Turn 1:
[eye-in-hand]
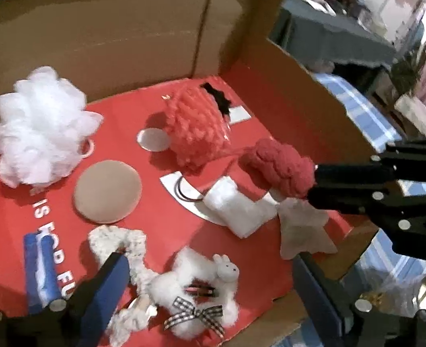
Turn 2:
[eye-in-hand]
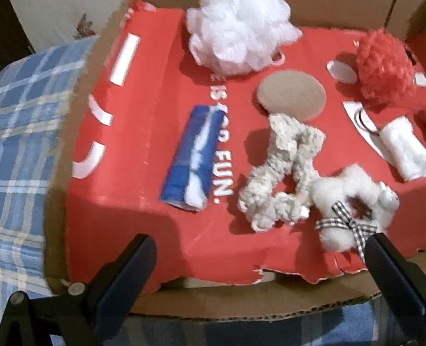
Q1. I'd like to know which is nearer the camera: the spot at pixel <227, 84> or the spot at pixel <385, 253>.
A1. The spot at pixel <385, 253>.

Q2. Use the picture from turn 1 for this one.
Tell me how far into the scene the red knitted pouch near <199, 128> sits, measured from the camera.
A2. About 18.3cm.

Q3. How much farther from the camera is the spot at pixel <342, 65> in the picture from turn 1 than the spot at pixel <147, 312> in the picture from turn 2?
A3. 130.8cm.

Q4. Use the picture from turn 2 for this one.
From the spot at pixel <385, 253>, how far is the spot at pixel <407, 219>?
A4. About 9.2cm.

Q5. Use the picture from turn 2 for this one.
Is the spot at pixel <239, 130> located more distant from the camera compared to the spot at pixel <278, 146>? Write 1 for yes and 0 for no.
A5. 1

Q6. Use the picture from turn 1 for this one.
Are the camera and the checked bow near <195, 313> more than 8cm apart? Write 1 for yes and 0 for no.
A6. 1

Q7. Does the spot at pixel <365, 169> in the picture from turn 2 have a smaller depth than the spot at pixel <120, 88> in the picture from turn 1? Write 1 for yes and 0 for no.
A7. 1

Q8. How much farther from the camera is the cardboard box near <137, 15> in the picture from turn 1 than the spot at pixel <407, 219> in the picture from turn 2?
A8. 4.9cm.

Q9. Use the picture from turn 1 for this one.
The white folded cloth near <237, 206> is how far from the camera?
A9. About 18.7cm.

